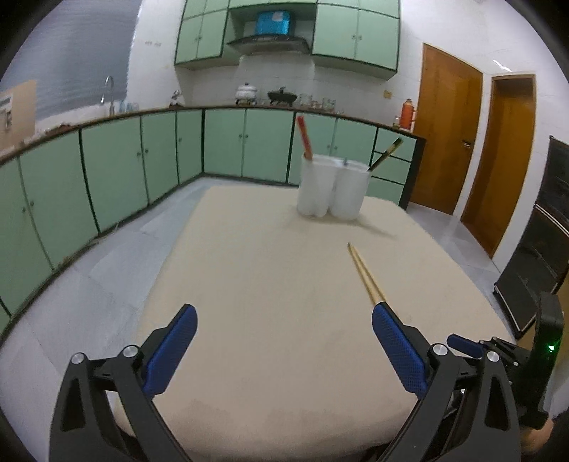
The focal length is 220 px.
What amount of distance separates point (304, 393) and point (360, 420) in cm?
6.2

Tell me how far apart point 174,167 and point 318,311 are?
189.0 cm

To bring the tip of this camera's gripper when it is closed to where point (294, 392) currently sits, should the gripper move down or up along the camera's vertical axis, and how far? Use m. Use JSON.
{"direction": "down", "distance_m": 0.104}

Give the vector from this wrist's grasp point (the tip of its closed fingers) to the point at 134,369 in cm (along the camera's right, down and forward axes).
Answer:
(-5.3, 1.1, -7.7)

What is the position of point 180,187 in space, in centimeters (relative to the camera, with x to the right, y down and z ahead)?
(-101.1, -52.8, 190.5)

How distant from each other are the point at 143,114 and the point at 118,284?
1.147 metres

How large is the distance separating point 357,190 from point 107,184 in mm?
1436

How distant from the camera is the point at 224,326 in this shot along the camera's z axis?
22.1cm

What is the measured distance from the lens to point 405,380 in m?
0.065

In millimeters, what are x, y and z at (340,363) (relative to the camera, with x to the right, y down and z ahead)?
(58, 126, 196)

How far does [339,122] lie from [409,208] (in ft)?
3.974

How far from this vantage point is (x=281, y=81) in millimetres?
1946

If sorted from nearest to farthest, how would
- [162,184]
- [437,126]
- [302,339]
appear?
[302,339]
[162,184]
[437,126]

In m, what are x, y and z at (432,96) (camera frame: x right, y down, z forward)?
(1.642, -1.614, 1.574)

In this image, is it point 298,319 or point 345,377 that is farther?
point 298,319

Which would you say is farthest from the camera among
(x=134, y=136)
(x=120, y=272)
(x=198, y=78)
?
(x=198, y=78)

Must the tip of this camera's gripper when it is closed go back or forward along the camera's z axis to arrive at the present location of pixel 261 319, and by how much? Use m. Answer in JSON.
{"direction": "forward", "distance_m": 0.105}

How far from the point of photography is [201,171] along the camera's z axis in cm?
216.2

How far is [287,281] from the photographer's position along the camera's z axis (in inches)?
11.57

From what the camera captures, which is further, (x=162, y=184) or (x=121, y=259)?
(x=162, y=184)

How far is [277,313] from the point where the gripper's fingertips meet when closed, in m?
0.125

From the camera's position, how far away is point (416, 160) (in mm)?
1607

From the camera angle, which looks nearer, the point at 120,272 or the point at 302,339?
the point at 302,339

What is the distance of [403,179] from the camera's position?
1738mm

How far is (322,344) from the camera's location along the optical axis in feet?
0.706

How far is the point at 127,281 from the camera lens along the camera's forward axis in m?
0.863

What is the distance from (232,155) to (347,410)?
2.202m
